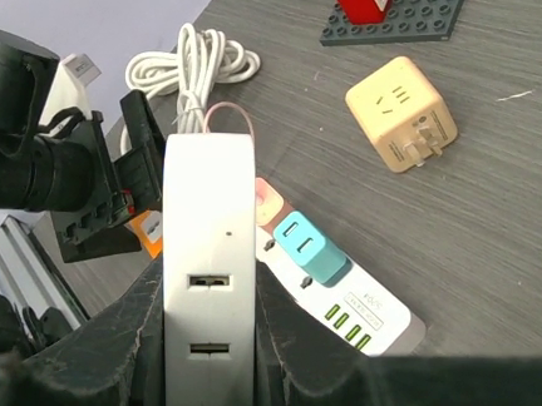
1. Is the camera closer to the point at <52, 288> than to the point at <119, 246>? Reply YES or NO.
NO.
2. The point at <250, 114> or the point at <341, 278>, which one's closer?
The point at <341, 278>.
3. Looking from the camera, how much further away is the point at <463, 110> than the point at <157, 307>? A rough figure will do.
About 333 mm.
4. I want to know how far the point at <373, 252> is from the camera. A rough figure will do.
About 420 mm.
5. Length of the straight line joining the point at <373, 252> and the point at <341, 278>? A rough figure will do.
About 46 mm.
